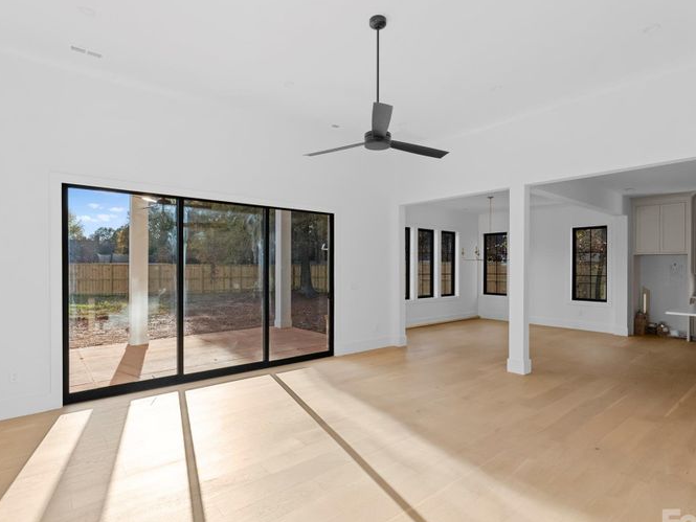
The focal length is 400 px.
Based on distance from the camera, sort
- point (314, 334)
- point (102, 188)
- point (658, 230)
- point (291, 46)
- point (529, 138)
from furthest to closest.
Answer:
point (658, 230) > point (314, 334) > point (529, 138) > point (102, 188) > point (291, 46)

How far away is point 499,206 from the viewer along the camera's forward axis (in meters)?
9.74

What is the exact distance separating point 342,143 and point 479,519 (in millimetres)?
5397

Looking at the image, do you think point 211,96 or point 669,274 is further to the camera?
point 669,274

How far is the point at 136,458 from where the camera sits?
299 centimetres

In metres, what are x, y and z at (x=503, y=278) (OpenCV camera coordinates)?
(4.12, 0.48, 10.42)

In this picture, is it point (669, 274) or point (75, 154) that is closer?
point (75, 154)

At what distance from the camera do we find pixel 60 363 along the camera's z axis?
13.4ft

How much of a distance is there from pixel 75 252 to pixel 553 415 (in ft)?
16.9

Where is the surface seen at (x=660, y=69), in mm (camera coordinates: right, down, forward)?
(3140, -1913, 4004)

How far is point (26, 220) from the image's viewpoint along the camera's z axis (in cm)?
397

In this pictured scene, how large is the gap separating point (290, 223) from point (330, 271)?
999 mm

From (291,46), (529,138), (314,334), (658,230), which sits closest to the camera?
(291,46)

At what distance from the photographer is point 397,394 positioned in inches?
174

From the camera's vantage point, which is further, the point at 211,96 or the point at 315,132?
the point at 315,132

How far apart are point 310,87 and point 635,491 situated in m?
4.64

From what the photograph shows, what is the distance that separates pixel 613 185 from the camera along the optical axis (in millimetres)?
7272

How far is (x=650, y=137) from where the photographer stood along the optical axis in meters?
4.16

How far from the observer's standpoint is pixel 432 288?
9.93m

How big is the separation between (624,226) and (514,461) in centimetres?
730

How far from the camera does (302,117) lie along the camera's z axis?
555cm

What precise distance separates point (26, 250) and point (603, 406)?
5990 millimetres

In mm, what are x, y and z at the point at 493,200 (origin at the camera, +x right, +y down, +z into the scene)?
(3318, -1367, 9061)
